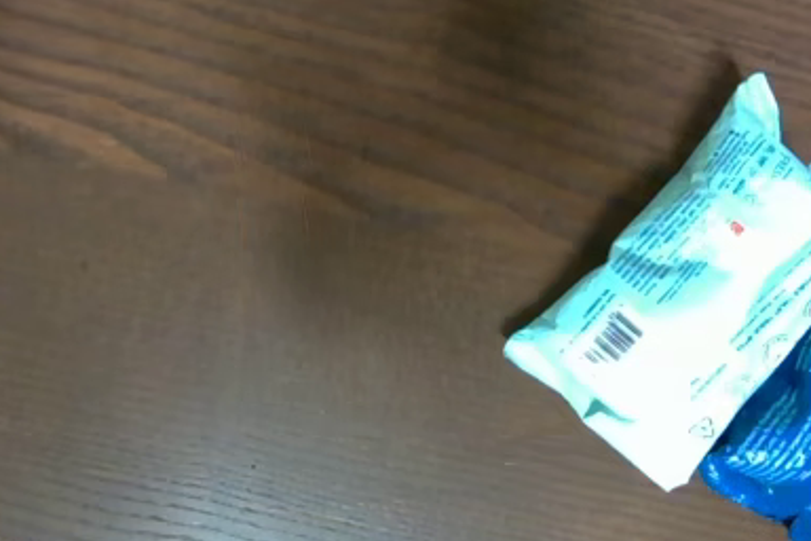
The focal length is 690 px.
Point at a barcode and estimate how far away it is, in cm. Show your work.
Pixel: (619, 334)
Endpoints: (591, 360), (630, 321)
Span in pixels = sqrt((630 - 591)**2 + (360 - 321)**2) = 55 px
Real span ~ 1.9 cm
Depth = focal length * real span / span in pixels = 690 * 1.9 / 55 = 23.8 cm
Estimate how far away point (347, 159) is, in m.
0.262
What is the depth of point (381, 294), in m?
0.263
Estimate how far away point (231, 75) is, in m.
0.260
